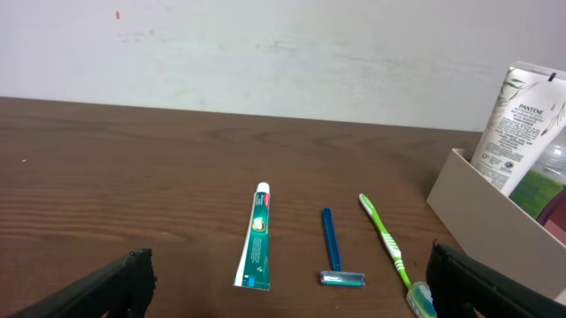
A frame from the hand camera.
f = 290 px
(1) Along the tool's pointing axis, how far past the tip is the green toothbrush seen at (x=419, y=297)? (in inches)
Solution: About 4.4 inches
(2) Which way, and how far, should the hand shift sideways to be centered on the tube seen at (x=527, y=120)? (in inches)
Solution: 10.0 inches right
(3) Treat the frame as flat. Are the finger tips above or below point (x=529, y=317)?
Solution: Above
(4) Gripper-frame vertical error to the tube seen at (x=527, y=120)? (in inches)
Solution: 0.9 inches down
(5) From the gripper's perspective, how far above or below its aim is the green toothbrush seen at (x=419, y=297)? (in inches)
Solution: 6.2 inches down
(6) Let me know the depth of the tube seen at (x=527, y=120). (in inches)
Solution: About 11.7 inches
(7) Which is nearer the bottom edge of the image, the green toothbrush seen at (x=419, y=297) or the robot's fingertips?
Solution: The green toothbrush seen at (x=419, y=297)
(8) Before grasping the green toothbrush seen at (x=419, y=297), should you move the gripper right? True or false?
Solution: True
